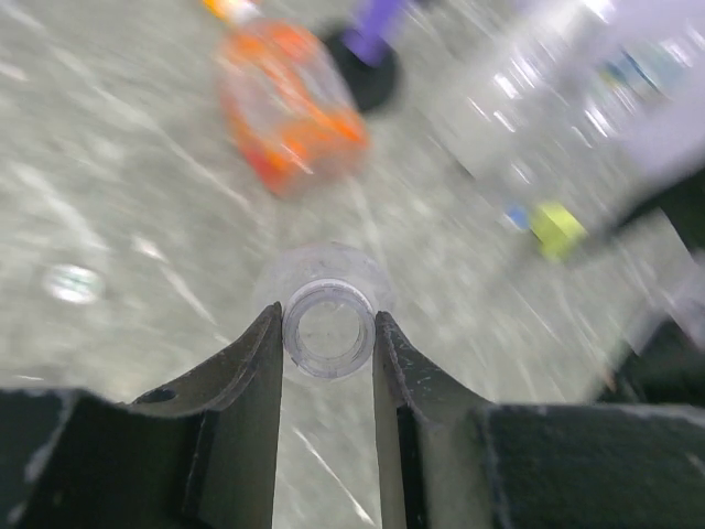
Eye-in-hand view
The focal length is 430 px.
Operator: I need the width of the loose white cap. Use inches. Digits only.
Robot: 1.2
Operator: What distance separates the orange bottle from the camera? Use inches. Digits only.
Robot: 14.7
